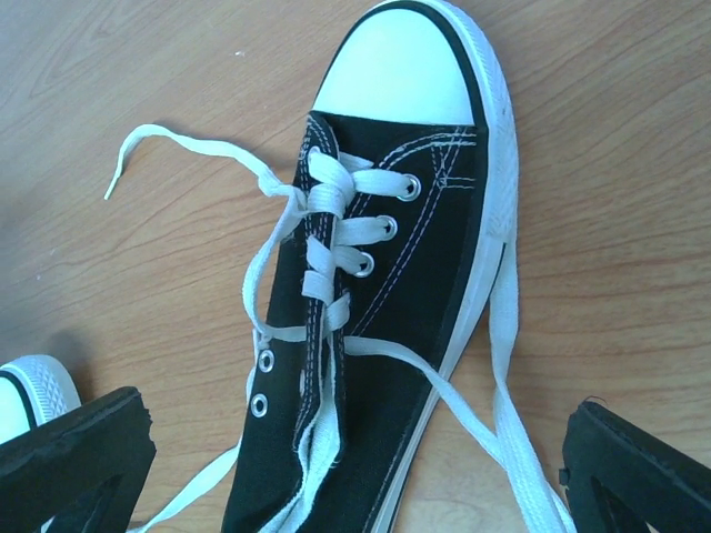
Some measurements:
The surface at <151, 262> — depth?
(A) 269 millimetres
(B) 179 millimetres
(A)
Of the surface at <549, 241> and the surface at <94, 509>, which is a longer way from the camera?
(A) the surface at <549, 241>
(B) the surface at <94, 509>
(A)
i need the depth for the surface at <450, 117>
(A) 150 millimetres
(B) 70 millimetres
(A)
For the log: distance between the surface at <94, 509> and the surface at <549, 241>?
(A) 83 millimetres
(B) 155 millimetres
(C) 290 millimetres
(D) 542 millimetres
(B)
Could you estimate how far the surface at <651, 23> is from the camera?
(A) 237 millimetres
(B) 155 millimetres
(B)
